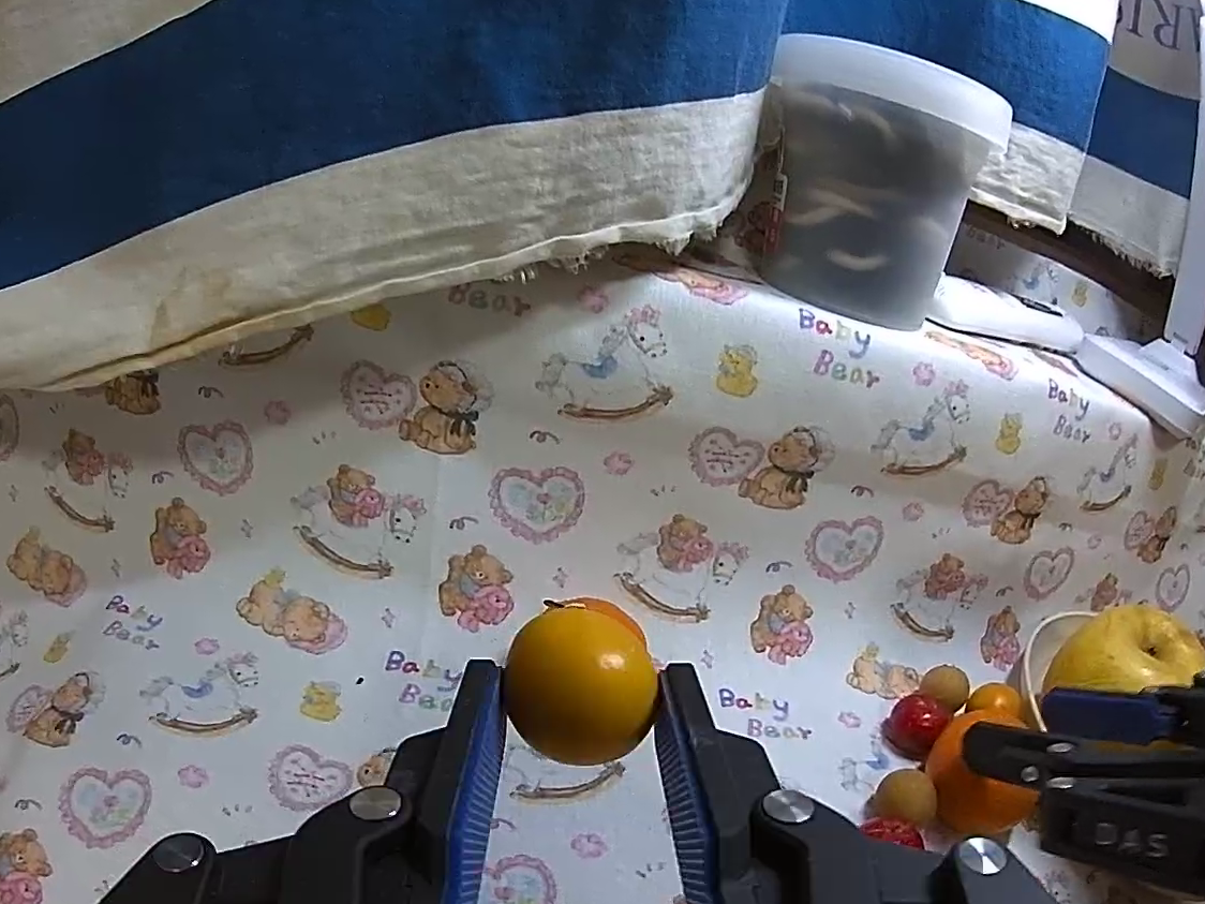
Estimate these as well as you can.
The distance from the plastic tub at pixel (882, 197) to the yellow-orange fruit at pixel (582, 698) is 21 centimetres.
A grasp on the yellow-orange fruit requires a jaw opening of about 3 centimetres.
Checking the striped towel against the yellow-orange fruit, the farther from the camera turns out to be the striped towel.
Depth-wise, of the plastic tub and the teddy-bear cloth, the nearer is the plastic tub.
